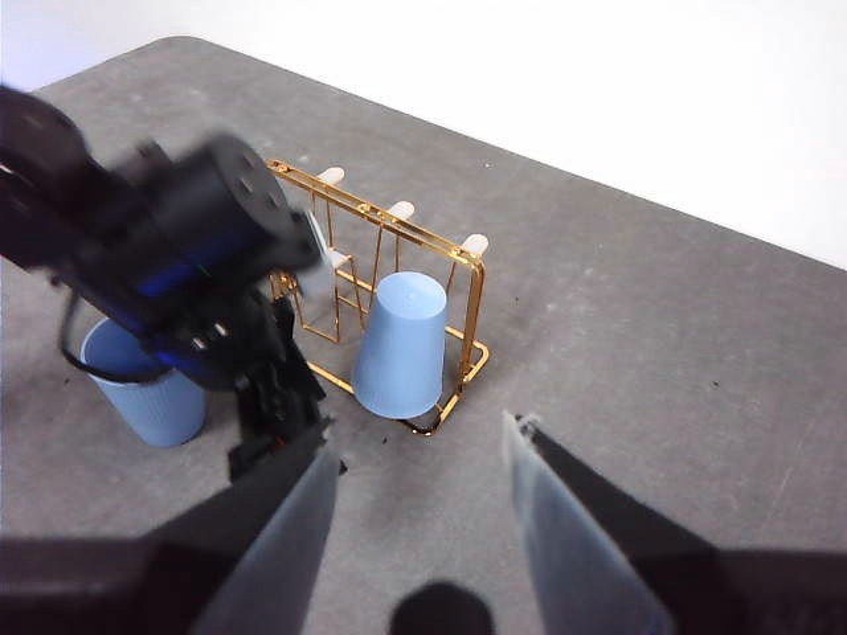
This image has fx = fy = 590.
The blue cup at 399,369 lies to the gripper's left.
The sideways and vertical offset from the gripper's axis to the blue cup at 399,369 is 27 millimeters to the left and 140 millimeters down.
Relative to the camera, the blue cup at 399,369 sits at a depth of 476 millimeters.
